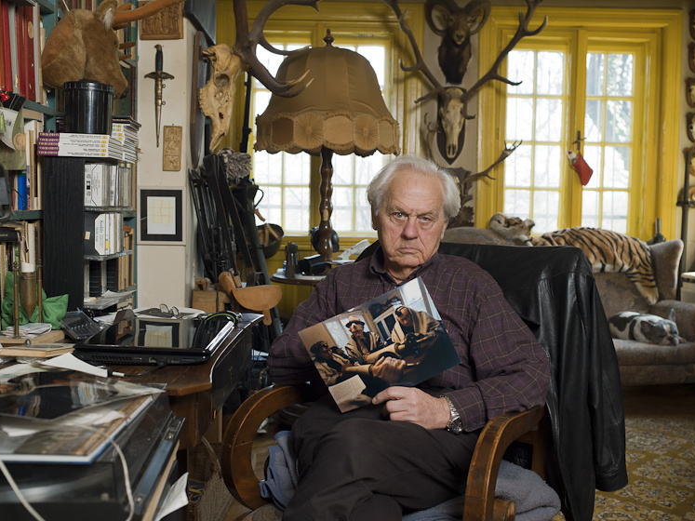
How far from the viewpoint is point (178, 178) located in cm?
312

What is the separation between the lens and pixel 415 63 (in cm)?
499

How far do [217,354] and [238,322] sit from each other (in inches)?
15.6

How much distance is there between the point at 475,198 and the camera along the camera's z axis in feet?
17.0

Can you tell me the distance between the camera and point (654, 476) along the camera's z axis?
9.38 feet

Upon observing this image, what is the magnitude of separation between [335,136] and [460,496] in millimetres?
1910

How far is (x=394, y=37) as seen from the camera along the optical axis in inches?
200

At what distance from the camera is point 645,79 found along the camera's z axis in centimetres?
525

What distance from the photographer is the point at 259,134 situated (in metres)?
3.12

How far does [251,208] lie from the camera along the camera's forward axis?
386cm

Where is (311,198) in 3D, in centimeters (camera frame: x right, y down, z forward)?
(-30, -51, 519)

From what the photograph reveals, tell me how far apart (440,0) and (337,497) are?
14.9ft

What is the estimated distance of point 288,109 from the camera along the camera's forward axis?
3.03 m

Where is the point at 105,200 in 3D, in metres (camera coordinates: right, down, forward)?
(-0.91, -0.23, 2.39)

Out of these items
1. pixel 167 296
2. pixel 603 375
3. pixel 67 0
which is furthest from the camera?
pixel 167 296

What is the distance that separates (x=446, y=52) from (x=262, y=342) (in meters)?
2.84

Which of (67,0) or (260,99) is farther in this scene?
(260,99)

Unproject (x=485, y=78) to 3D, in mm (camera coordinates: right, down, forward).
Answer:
(1076, -1421, 4921)

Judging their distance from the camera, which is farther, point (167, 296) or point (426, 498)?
point (167, 296)

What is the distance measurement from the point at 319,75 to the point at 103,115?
1.17m

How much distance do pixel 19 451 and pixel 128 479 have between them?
13 cm

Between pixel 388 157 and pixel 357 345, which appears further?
pixel 388 157

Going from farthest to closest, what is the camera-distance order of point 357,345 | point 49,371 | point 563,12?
point 563,12 > point 357,345 > point 49,371
